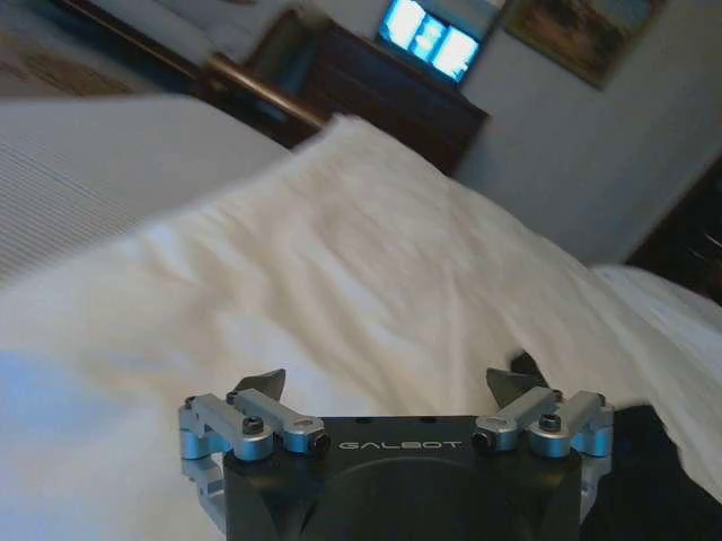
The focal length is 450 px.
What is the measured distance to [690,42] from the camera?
113.01 inches

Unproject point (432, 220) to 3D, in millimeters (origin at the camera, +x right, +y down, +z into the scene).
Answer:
(122, -99, 790)

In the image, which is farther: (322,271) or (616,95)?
(616,95)

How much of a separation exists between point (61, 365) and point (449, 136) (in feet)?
9.37

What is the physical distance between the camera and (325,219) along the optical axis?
1.826 feet

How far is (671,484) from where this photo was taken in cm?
38.5

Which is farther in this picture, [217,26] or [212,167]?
[217,26]

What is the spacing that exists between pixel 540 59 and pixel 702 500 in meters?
3.24

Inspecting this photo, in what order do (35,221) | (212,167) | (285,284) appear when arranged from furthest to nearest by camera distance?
(212,167)
(35,221)
(285,284)

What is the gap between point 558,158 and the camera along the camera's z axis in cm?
324.5

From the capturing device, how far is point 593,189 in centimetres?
330.0

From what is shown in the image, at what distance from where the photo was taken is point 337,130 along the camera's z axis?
1.24m

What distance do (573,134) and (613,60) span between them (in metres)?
0.51

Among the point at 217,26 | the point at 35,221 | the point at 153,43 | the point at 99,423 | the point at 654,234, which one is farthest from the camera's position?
the point at 654,234

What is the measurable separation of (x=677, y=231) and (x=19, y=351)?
12.642 feet

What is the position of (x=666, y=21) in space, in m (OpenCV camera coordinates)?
(1.942, -1.635, 2.843)

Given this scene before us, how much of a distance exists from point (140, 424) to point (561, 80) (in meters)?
3.49

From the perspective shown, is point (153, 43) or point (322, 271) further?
point (153, 43)

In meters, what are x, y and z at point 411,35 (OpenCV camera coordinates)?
(0.325, -1.647, 3.026)

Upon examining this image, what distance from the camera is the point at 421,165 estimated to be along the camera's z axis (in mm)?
1248

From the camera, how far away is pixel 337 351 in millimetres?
344

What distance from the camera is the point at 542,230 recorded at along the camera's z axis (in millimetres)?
3444

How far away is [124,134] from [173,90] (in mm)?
2320
